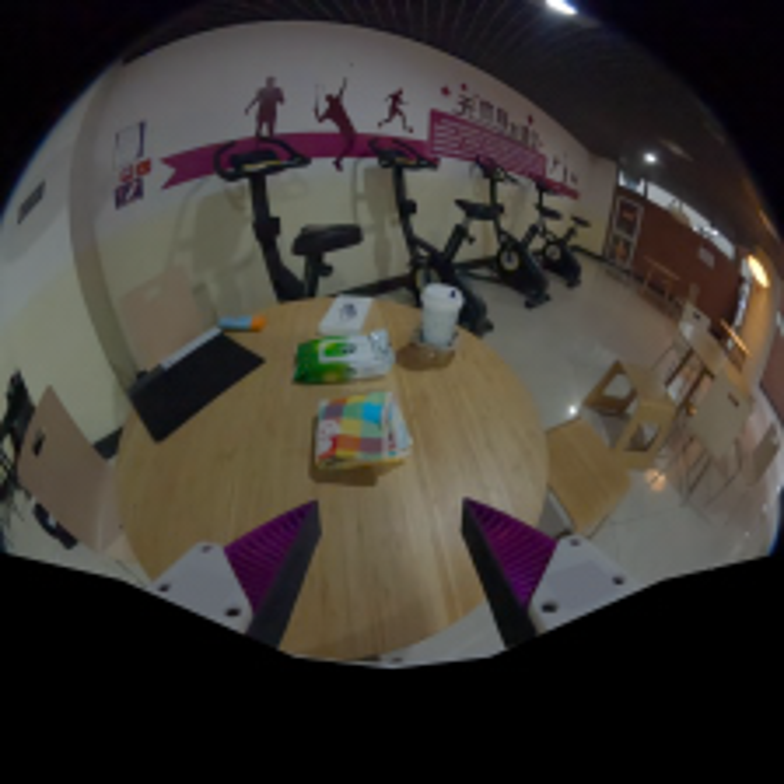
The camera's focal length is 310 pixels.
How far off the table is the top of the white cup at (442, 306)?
6.1 in
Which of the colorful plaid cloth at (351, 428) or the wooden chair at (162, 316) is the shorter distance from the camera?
the colorful plaid cloth
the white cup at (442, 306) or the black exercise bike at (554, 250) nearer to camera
the white cup
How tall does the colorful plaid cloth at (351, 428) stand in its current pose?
2.2 in
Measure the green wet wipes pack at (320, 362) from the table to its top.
1.8 in
